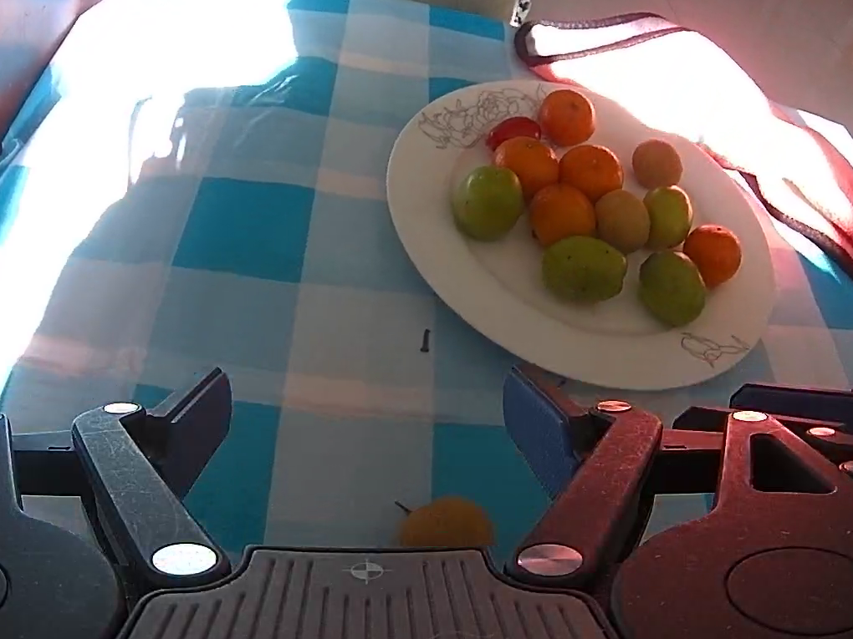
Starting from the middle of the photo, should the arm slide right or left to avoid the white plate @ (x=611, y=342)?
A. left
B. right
A.
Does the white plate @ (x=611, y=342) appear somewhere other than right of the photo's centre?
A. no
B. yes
A.
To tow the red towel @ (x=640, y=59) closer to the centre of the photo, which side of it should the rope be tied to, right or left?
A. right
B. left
B.
